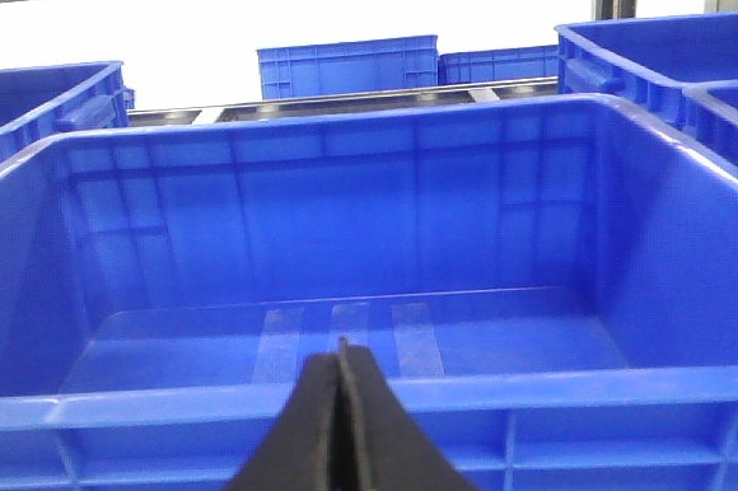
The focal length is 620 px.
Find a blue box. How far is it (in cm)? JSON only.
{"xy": [400, 62], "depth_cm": 148.6}
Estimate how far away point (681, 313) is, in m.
0.355
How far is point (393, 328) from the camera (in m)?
0.488
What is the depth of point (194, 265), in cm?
52.0
